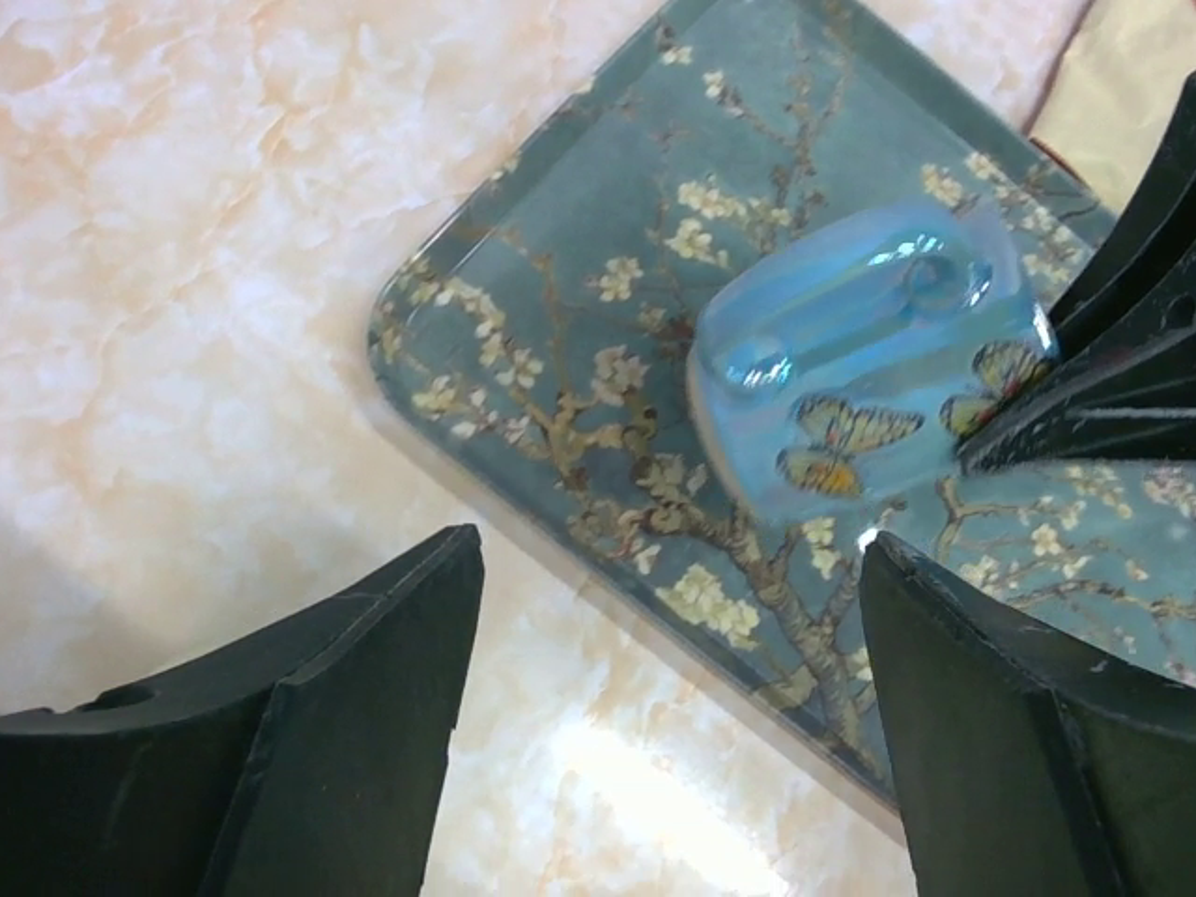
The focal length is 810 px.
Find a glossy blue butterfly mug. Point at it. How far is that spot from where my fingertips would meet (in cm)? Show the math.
Where the fingertips would meet: pixel (663, 553), depth: about 14.9 cm
Glossy blue butterfly mug: pixel (873, 337), depth: about 24.2 cm
Forward = object depth - fingertip depth = 24.2 - 14.9 = 9.3 cm
Right of the fingertips: about 6.3 cm
Down from the fingertips: about -5.3 cm
Distance = sqrt(forward^2 + right^2 + down^2) = sqrt(9.3^2 + 6.3^2 + (-5.3)^2) = 12.4 cm
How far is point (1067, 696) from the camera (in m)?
0.076
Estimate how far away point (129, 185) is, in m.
0.326
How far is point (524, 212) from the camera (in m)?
0.357
